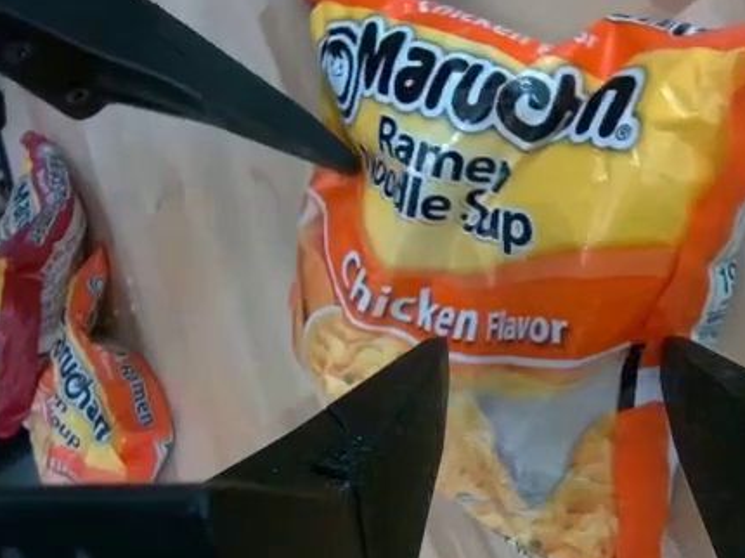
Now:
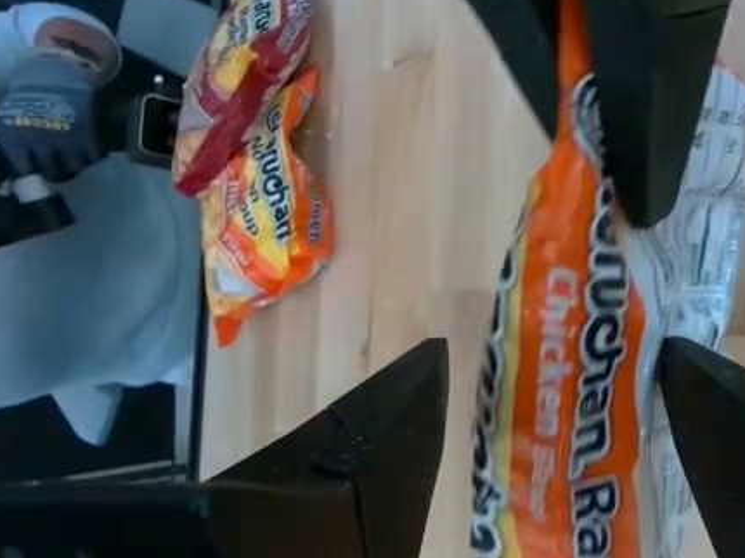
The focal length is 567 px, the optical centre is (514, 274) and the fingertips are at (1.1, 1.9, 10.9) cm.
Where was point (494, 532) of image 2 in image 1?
out of view
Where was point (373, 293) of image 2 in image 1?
[219, 455]
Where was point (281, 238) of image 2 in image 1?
[101, 437]
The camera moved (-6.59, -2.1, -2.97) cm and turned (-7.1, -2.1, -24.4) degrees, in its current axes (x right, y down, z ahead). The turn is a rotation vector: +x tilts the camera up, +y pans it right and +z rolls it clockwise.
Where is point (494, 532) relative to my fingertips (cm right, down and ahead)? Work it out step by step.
Same point in image 1: out of view, so can't triangulate
Depth: about 9.7 cm
Right of the camera = (x - centre x) * depth / focal length = (494 - 514) * 9.7 / 567 = -0.3 cm
Down from the camera = (y - centre y) * depth / focal length = (532 - 274) * 9.7 / 567 = 4.4 cm
Offset = (right, down, depth) - fingertips = (-0.3, 4.4, 9.7) - (1.1, 1.9, 10.9) = (-1.4, 2.5, -1.2) cm
If I closed now, would that point be between the fingertips? no
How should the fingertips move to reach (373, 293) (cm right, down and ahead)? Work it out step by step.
Same point in image 1: (219, 455)
Lens distortion: small
With the camera's turn undone = (219, 455) rotated by (7.1, 2.1, 24.4) degrees = (217, 252)
Parallax in x = 217 - 373 = -156 px
Pixels from centre = 217 - 514 = -297 px
Depth = (focal length * move right - pixels from centre * move ahead) / parallax = (567 * (-6.59) - (-297) * (-2.97)) / (-156) = (-3736.53 - 882.09) / (-156) = -4618.62 / (-156) = 29.6 cm
Right of the camera = (x - centre x) * depth / focal length = (373 - 514) * 29.6 / 567 = -7.4 cm
Down from the camera = (y - centre y) * depth / focal length = (293 - 274) * 29.6 / 567 = 1.0 cm
Offset = (right, down, depth) - fingertips = (-7.4, 1.0, 29.6) - (1.1, 1.9, 10.9) = (-8.5, -0.9, 18.7) cm
If I closed now, would that point be between the fingertips? no
